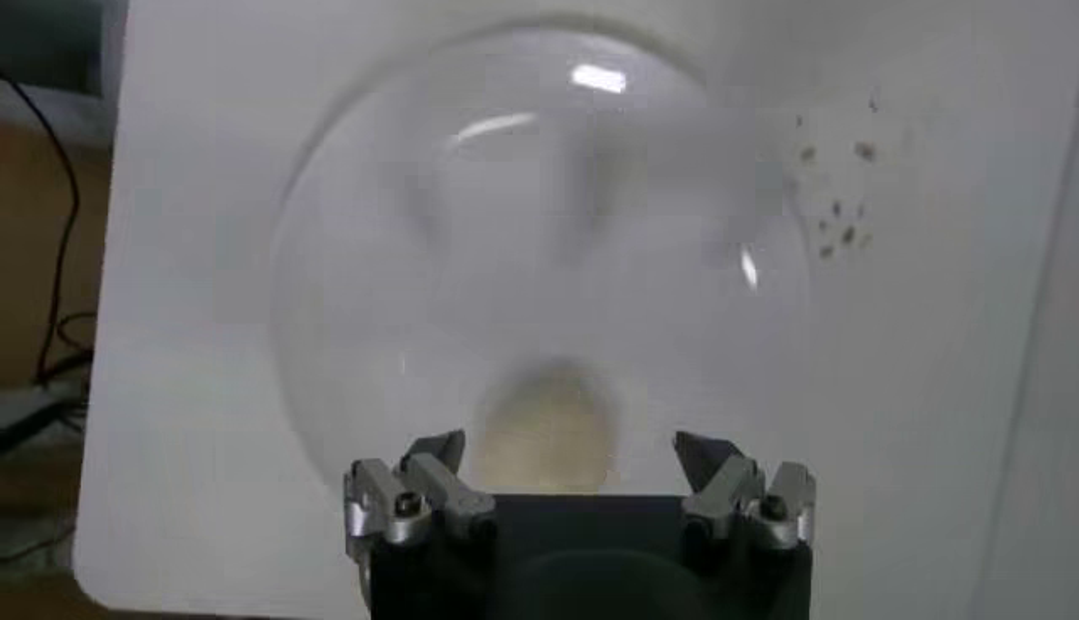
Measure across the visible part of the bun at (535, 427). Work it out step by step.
True size ≈ 7.8 cm
Edges: (486, 427), (611, 427)
Apparent size = 611 - 486 = 125 px
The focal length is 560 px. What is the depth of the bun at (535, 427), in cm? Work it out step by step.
Depth = focal length × true size / apparent size = 560 × 7.8 / 125 = 34.9 cm
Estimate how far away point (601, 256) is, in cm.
34.1
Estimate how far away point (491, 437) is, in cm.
34.1
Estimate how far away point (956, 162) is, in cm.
37.1
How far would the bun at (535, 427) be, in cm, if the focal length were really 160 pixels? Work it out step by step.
Depth = focal length × true size / apparent size = 160 × 7.8 / 125 = 10.0 cm
